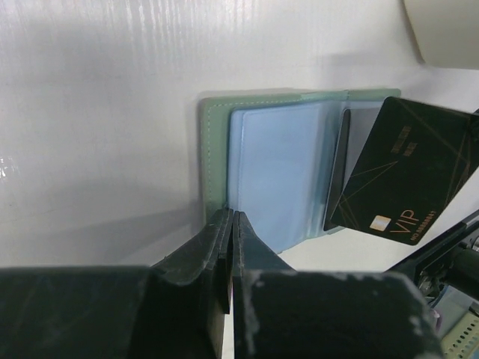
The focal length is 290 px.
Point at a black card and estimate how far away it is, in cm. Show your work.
Location: (420, 156)
Opposite edges: (383, 237), (443, 108)
Apparent size = sqrt((443 - 383)^2 + (237 - 108)^2) = 142 px
True size ≈ 8.3 cm
Depth = focal length * true size / apparent size = 290 * 8.3 / 142 = 17.0 cm
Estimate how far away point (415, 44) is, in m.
0.209
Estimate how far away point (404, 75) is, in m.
0.216
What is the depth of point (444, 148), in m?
0.147
